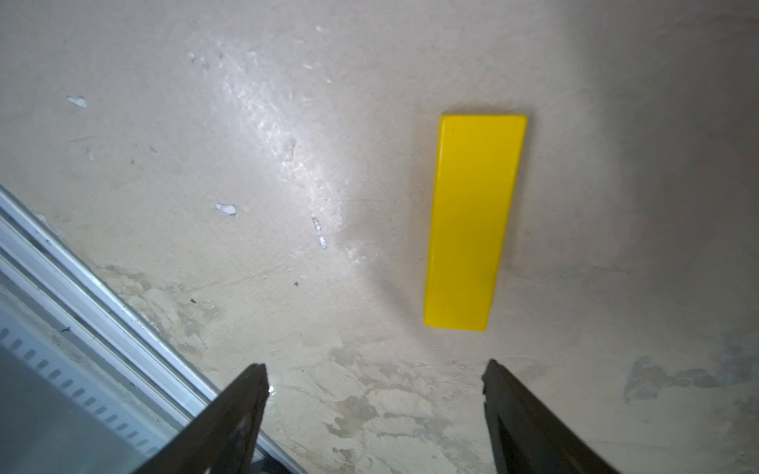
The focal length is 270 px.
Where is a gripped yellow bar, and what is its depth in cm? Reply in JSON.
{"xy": [480, 140], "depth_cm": 9.6}
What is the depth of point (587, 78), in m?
0.10
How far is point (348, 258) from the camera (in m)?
0.14
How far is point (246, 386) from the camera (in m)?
0.08
